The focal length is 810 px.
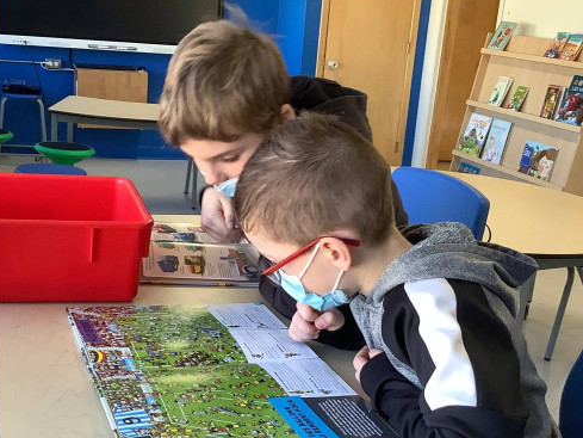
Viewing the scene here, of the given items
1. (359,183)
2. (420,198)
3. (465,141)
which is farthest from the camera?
(465,141)

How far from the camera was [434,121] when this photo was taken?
21.7 feet

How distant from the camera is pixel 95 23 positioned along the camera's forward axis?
633cm

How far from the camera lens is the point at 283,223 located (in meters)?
1.04

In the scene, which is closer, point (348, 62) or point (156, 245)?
point (156, 245)

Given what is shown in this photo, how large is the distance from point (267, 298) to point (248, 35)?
45 centimetres

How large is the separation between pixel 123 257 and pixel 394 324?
48cm

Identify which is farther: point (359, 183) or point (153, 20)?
point (153, 20)

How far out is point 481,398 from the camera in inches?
33.8

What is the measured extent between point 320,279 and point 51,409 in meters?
0.38

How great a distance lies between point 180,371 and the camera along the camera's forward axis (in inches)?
41.0

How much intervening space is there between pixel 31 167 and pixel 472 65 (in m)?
4.81

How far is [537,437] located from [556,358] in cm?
232

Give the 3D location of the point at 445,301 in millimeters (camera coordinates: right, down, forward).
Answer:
(176, 94, 928)

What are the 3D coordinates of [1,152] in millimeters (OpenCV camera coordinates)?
(-2281, -525, 6346)

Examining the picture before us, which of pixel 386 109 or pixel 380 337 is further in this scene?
pixel 386 109

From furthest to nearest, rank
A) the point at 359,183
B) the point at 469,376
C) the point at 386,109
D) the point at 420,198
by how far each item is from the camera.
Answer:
the point at 386,109 → the point at 420,198 → the point at 359,183 → the point at 469,376

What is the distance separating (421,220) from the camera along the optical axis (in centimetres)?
216

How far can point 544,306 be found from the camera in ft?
12.8

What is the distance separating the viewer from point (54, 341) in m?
1.12

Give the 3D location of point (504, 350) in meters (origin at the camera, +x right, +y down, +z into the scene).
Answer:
(0.24, 0.15, 0.91)

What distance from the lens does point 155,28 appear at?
21.2ft

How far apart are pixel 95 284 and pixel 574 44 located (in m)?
4.24
